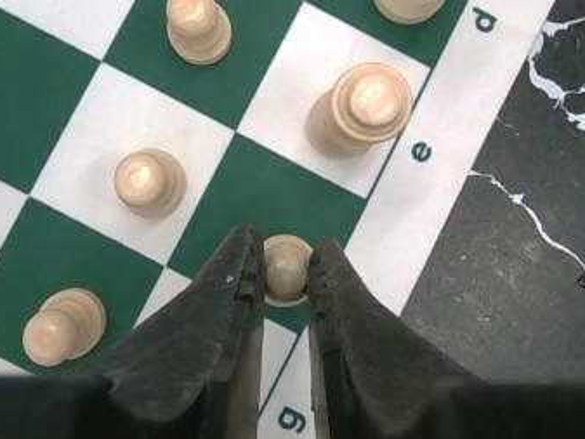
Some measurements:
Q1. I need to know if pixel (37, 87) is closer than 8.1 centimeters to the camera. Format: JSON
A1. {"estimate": false}

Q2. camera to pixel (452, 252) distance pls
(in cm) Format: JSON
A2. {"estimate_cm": 18.9}

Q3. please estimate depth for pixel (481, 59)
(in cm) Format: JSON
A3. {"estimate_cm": 18.9}

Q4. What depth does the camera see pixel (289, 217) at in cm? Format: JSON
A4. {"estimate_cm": 18.6}

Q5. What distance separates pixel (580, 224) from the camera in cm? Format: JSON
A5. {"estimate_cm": 19.2}

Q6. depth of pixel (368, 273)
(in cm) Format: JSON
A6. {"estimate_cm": 18.8}

